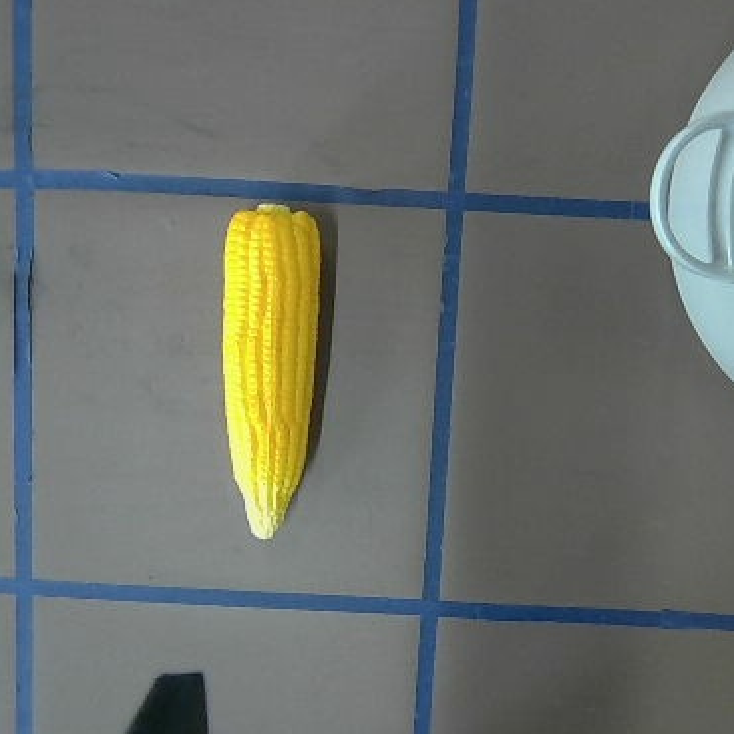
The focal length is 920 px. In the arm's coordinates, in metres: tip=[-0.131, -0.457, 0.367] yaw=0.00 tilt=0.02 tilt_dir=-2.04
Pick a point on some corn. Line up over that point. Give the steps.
Corn: at (269, 365)
Going straight down, the gripper lands at: (438, 379)
Offset right in the picture ~ -0.089 m
Offset up in the picture ~ 0.016 m
Picture right, in the arm's axes = (cos(yaw), sin(yaw)) = (cos(0.00), sin(0.00)) = (1.000, 0.000)
Picture up, in the arm's axes = (-sin(yaw), cos(yaw)) = (0.000, 1.000)
Move = offset right * picture right + offset up * picture up = -0.089 * (1.000, 0.000) + 0.016 * (0.000, 1.000) = (-0.089, 0.016) m
Target = tip + move = (-0.131, -0.457) + (-0.089, 0.016) = (-0.220, -0.441) m
Distance to move = sqrt((-0.089)**2 + 0.016**2) = 0.090 m
Lined up before moving (within 0.02 m)? 0.090 >= 0.02, so no
